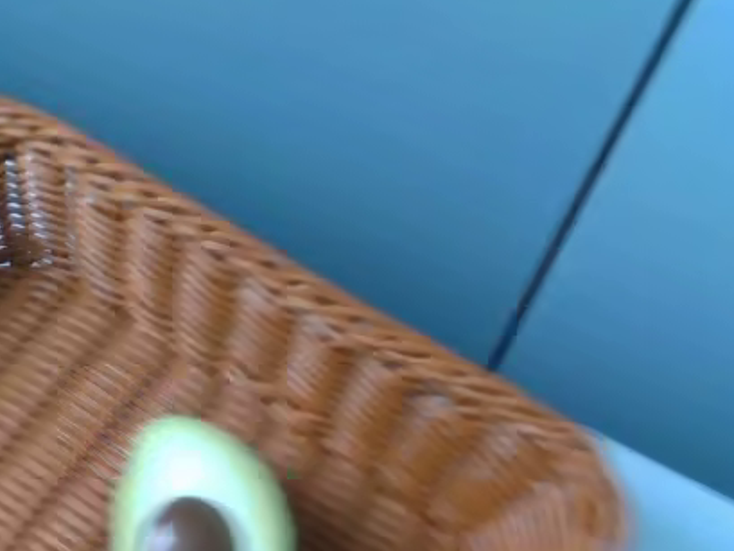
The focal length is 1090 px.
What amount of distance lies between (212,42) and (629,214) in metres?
0.224

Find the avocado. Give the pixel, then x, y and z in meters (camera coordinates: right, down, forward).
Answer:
[201, 541], at (-0.054, 0.087, 0.353)

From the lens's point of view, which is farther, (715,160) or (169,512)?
(715,160)

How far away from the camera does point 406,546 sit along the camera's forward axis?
0.418m

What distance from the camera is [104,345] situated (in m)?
0.461

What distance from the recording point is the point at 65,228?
452mm

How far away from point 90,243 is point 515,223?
0.752 feet

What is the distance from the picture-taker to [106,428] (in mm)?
442

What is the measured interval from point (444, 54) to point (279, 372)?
0.167 meters

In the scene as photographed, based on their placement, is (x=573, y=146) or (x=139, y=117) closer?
(x=573, y=146)

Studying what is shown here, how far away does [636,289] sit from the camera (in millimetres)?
570

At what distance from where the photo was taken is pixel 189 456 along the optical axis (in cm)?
37.0

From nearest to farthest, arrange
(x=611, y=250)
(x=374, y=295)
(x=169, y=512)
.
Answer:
(x=169, y=512), (x=611, y=250), (x=374, y=295)

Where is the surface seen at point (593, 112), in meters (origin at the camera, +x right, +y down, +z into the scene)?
(0.097, -0.070, 0.488)

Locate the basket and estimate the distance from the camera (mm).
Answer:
[467, 444], 394 mm

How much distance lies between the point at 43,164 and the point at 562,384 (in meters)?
0.365

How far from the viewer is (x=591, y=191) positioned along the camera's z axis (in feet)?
1.736

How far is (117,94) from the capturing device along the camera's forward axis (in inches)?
25.29

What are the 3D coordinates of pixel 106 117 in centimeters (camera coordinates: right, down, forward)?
(-15.9, -9.7, 66.9)
